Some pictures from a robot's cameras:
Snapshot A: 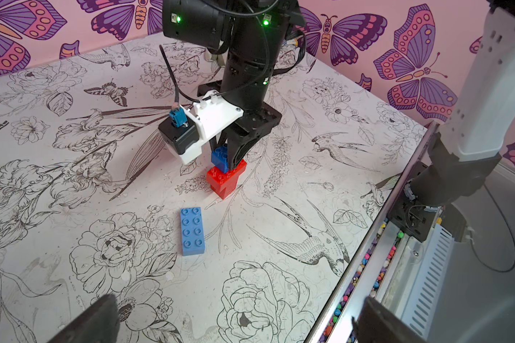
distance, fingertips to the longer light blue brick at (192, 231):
27.2 centimetres
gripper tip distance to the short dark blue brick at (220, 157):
28.3 centimetres
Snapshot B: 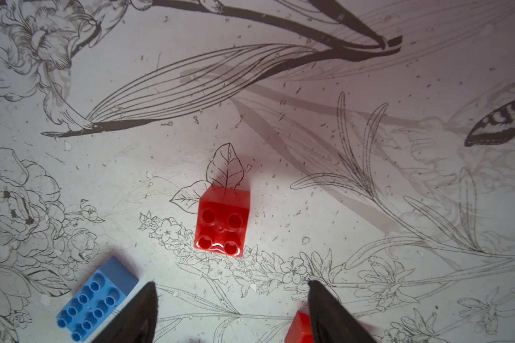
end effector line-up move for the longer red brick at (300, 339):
5.2 centimetres right and 8.7 centimetres down
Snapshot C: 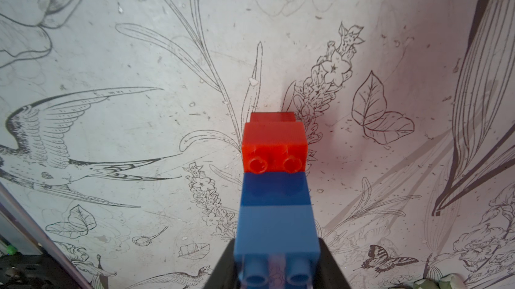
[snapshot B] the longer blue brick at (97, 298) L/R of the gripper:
left
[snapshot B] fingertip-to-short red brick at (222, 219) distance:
4.2 centimetres
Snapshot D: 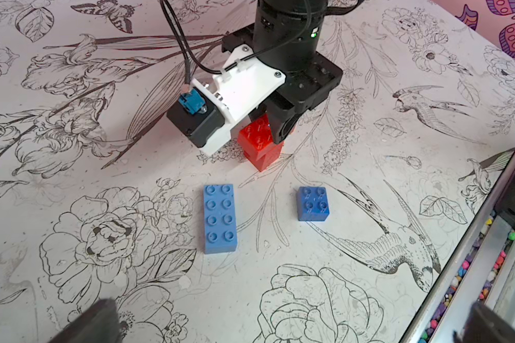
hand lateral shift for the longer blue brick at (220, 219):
7.4 centimetres left
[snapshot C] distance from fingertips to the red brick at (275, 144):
4.6 centimetres
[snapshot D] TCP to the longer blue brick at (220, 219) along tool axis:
21.4 centimetres
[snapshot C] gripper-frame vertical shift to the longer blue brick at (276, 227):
1.8 centimetres up
